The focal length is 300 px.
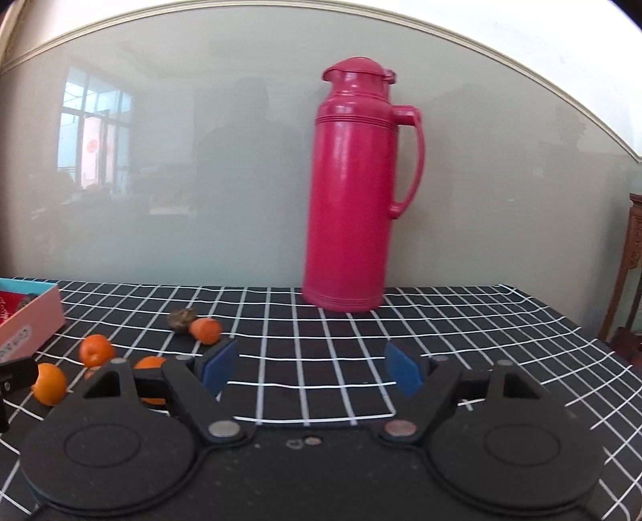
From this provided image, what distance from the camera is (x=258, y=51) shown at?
1.376ft

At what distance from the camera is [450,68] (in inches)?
18.21

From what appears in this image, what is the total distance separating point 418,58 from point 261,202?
42.5cm

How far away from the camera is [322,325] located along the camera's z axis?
39.8cm

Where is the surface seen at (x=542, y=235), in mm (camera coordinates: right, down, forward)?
(587, -97, 603)

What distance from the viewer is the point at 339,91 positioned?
385 millimetres

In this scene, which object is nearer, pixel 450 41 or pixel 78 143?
pixel 78 143

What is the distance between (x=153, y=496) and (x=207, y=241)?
511 mm

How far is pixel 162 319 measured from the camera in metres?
0.37

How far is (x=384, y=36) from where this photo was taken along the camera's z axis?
16.99 inches

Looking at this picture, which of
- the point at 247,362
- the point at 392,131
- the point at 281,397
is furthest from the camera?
the point at 392,131

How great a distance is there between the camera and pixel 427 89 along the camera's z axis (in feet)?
1.56

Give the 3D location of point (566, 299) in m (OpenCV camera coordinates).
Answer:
(0.782, 0.082, 0.683)

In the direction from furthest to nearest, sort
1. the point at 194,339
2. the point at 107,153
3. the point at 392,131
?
1. the point at 107,153
2. the point at 392,131
3. the point at 194,339

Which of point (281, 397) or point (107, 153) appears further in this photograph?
point (107, 153)

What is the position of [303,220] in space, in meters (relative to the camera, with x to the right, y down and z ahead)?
(-0.020, -0.093, 0.522)

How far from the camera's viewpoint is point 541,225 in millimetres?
594

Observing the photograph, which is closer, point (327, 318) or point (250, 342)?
point (250, 342)

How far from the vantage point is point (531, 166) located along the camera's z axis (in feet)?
1.79

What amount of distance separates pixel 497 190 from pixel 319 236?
0.43m

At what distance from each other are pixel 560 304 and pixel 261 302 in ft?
2.85

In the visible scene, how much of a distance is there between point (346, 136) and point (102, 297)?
0.46 metres

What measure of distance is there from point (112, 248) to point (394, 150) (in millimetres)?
532
